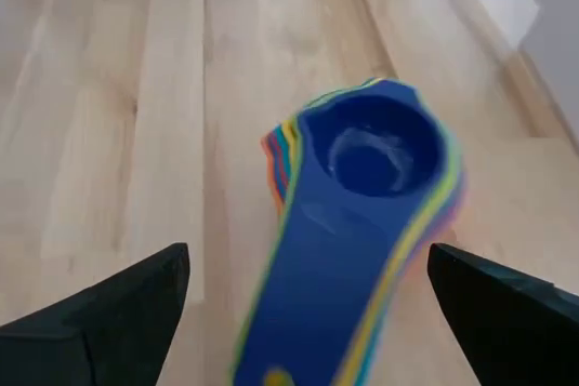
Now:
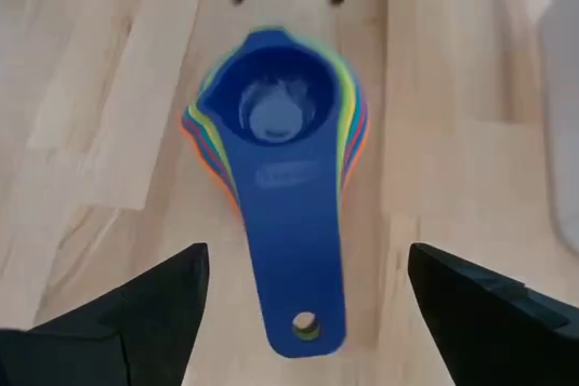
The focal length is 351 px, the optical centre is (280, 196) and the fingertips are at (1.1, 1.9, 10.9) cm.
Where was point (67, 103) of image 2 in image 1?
[81, 197]
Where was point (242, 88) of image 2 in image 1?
[342, 129]
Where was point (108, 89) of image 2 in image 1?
[127, 175]
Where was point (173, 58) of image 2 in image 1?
[192, 132]
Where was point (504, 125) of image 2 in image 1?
[532, 140]
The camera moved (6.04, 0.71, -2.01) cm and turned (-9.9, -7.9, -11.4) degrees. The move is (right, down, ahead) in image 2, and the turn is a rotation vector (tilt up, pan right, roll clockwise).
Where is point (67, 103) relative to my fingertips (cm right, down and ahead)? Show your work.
Match in image 1: (81, 197)
Lens distortion: small
Without the rotation = (81, 197) rotated by (9.9, 7.9, 11.4) degrees = (146, 105)
Parallax in x = 146 − 67 = 79 px
Pixels from centre = 146 − 280 = -134 px
Depth = (focal length × move right − pixels from centre × move ahead) ÷ parallax = (351 × 6.04 − (-134) × (-2.01)) ÷ 79 = (2120.04 − 269.34) ÷ 79 = 1850.7 ÷ 79 = 23.4 cm
Right of the camera = (x − centre x) × depth ÷ focal length = (67 − 280) × 23.4 ÷ 351 = -14.2 cm
Down from the camera = (y − centre y) × depth ÷ focal length = (103 − 196) × 23.4 ÷ 351 = -6.2 cm
From the fingertips = (right, down, depth) − fingertips = (-14.2, -6.2, 23.4) − (1.1, 1.9, 10.9) = (-15.3, -8.1, 12.5) cm
Between the fingers? no
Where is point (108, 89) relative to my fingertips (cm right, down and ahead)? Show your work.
Match in image 1: (127, 175)
Lens distortion: small
Without the rotation = (127, 175) rotated by (9.9, 7.9, 11.4) degrees = (190, 91)
Parallax in x = 190 − 108 = 82 px
Pixels from centre = 190 − 280 = -90 px
Depth = (focal length × move right − pixels from centre × move ahead) ÷ parallax = (351 × 6.04 − (-90) × (-2.01)) ÷ 82 = (2120.04 − 180.9) ÷ 82 = 1939.14 ÷ 82 = 23.6 cm
Right of the camera = (x − centre x) × depth ÷ focal length = (108 − 280) × 23.6 ÷ 351 = -11.6 cm
Down from the camera = (y − centre y) × depth ÷ focal length = (89 − 196) × 23.6 ÷ 351 = -7.2 cm
From the fingertips = (right, down, depth) − fingertips = (-11.6, -7.2, 23.6) − (1.1, 1.9, 10.9) = (-12.7, -9.1, 12.7) cm
Between the fingers? no
